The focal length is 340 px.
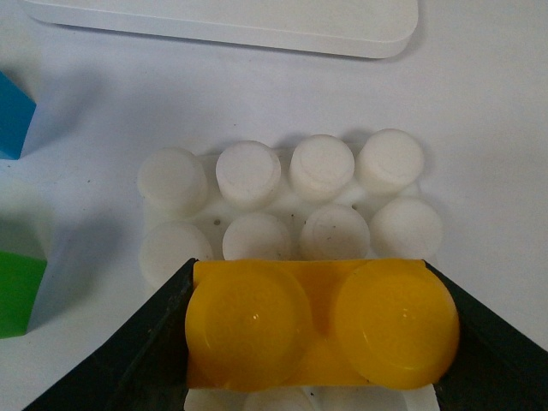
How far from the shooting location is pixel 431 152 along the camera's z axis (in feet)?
0.574

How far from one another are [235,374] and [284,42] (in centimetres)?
16.1

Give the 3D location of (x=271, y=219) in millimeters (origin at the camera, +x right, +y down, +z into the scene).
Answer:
(-1, 3, 131)

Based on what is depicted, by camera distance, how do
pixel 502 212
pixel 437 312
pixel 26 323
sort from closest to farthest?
pixel 437 312 < pixel 26 323 < pixel 502 212

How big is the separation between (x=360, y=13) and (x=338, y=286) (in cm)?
15.7

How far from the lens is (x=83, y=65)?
0.175 meters

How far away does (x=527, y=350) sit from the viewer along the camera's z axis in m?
0.067

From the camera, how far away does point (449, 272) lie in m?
0.156

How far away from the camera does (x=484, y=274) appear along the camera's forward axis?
0.518 ft

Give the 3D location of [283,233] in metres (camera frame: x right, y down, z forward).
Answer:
(0.004, 0.009, 0.130)

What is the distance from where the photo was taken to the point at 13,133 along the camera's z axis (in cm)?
15.3

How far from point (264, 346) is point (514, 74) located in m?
0.219

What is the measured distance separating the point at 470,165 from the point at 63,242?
0.648ft

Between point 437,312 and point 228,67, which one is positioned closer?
point 437,312

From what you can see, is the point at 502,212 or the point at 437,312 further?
the point at 502,212

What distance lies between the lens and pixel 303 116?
17.5 centimetres

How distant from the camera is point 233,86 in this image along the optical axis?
178mm
